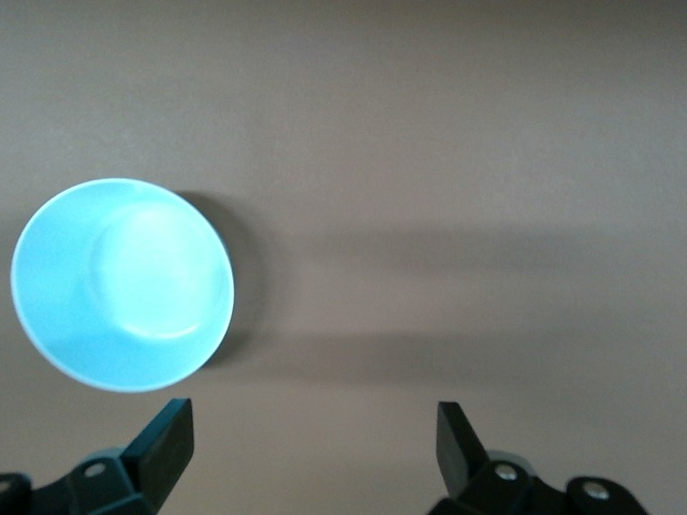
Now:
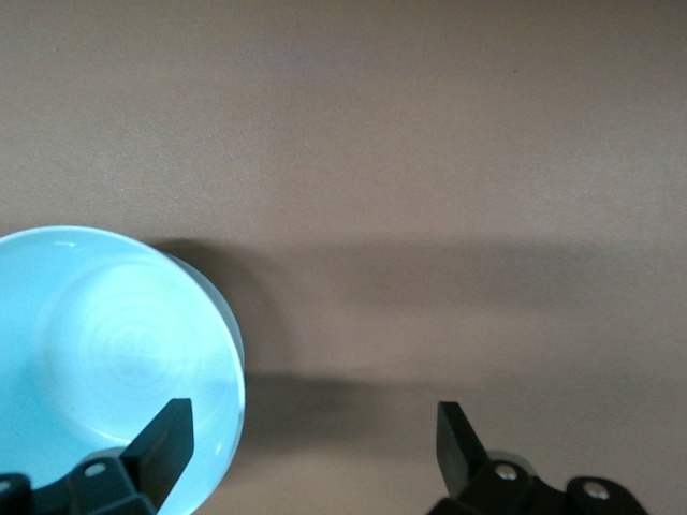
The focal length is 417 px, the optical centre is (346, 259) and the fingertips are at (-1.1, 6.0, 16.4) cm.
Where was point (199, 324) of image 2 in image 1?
[201, 251]
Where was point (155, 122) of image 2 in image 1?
[163, 108]
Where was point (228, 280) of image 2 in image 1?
[221, 221]
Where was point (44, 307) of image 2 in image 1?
[90, 241]
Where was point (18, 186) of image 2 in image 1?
[67, 154]
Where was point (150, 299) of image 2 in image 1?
[166, 234]
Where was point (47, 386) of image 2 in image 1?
[93, 298]
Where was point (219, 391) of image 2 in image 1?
[217, 295]
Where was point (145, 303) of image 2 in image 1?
[162, 237]
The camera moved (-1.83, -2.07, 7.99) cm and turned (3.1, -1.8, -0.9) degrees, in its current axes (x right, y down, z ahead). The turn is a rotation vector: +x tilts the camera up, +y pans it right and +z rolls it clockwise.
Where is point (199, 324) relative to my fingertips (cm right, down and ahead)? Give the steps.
In image 1: (201, 251)
Lens distortion: small
Corrected for the turn = (201, 251) rotated by (-3.1, 1.8, 0.9) degrees = (215, 271)
Shift in y = 271 - 324 = -53 px
Pixels from centre = 271 - 259 = 12 px
Depth = (focal length * move down - pixels from centre * move ahead) / shift = (417 * (-2.07) - 12 * 7.99) / (-53) = (-863.19 - 95.88) / (-53) = -959.07 / (-53) = 18.1 cm
Right of the camera = (x - centre x) * depth / focal length = (199 - 346) * 18.1 / 417 = -6.4 cm
Down from the camera = (y - centre y) * depth / focal length = (324 - 259) * 18.1 / 417 = 2.8 cm
From the fingertips = (right, down, depth) - fingertips = (-6.4, 2.8, 18.1) - (-1.1, 6.0, 16.4) = (-5.3, -3.2, 1.7) cm
Between the fingers? no
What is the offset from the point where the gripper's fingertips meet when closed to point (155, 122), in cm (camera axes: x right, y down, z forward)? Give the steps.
In image 1: (163, 108)
Lens distortion: small
Corrected for the turn = (163, 108) rotated by (-3.1, 1.8, 0.9) degrees = (184, 132)
Shift in x = 184 - 155 = 29 px
Pixels from centre = 184 - 346 = -162 px
Depth = (focal length * move right - pixels from centre * move ahead) / shift = (417 * (-1.83) - (-162) * 7.99) / 29 = (-763.11 - (-1294.38)) / 29 = 531.27 / 29 = 18.3 cm
Right of the camera = (x - centre x) * depth / focal length = (155 - 346) * 18.3 / 417 = -8.4 cm
Down from the camera = (y - centre y) * depth / focal length = (122 - 259) * 18.3 / 417 = -6.0 cm
From the fingertips = (right, down, depth) - fingertips = (-8.4, -6.0, 18.3) - (-1.1, 6.0, 16.4) = (-7.3, -12.0, 1.9) cm
Between the fingers? no
